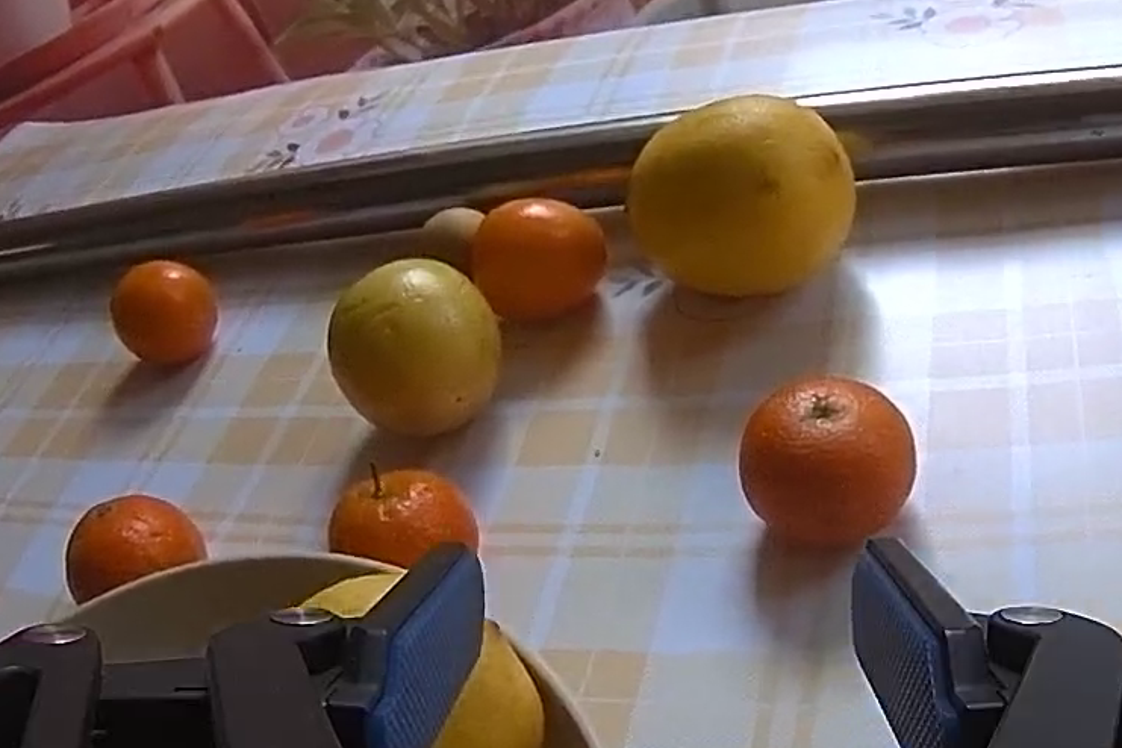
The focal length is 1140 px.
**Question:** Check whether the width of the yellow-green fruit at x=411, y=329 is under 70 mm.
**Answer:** Yes

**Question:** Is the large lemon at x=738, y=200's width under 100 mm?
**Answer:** Yes

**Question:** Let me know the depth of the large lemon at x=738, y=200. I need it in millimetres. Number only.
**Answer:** 287

